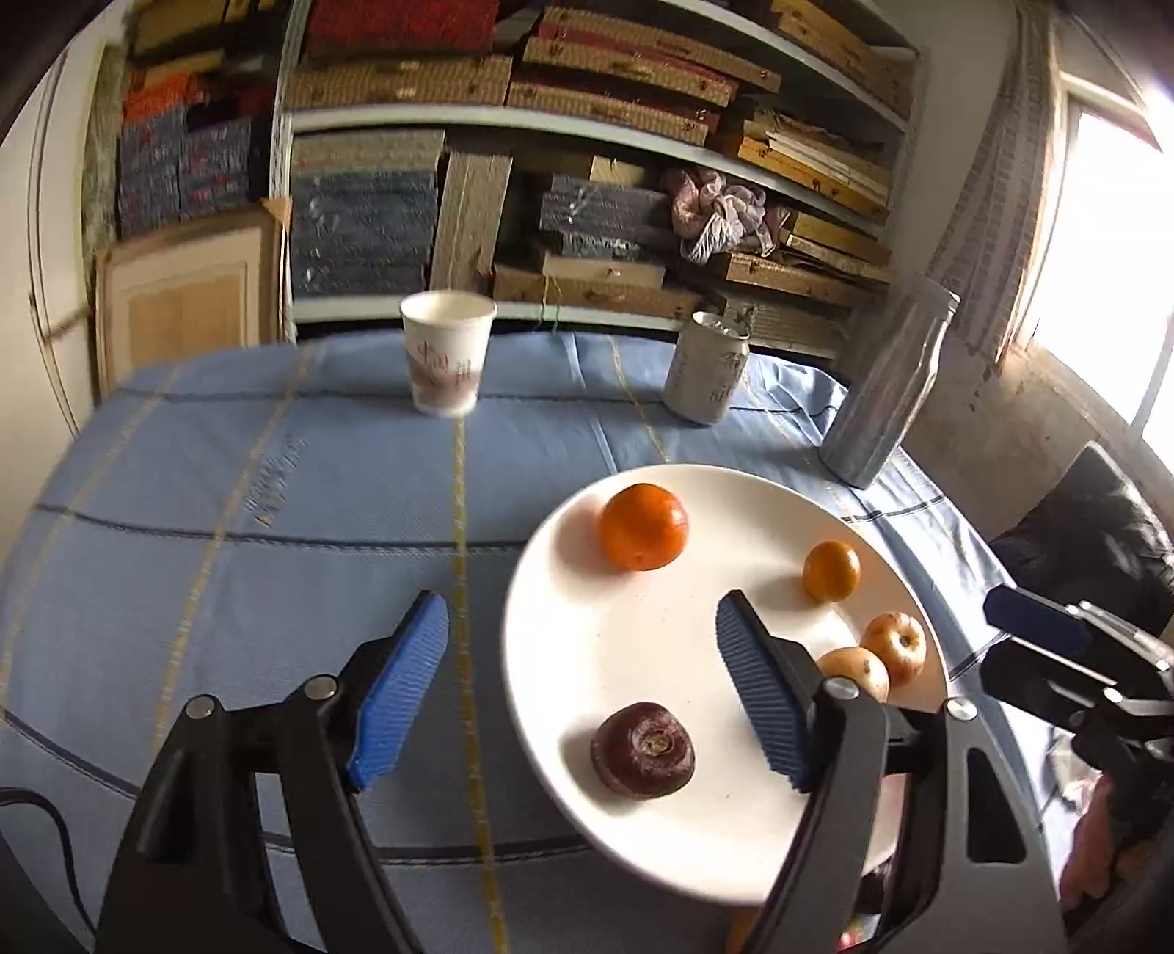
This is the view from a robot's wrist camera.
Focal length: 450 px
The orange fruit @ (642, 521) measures 4.6 centimetres across.
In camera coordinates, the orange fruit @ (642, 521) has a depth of 22.7 centimetres.
